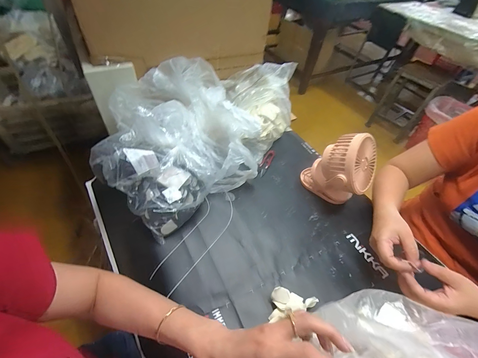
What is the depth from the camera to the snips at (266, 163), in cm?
64.4
